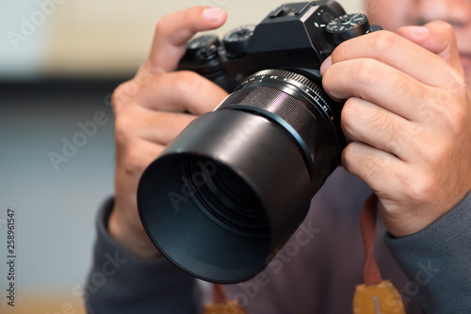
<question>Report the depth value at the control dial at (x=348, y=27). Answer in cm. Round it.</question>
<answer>47 cm</answer>
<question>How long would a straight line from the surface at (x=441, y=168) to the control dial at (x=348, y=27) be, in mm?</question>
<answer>86 mm</answer>
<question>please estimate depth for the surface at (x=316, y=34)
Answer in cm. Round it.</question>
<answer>48 cm</answer>
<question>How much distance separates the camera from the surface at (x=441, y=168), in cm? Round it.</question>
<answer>44 cm</answer>
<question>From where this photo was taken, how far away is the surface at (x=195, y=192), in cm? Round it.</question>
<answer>47 cm</answer>
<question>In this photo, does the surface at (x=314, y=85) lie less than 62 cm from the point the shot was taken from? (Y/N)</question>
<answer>Y</answer>
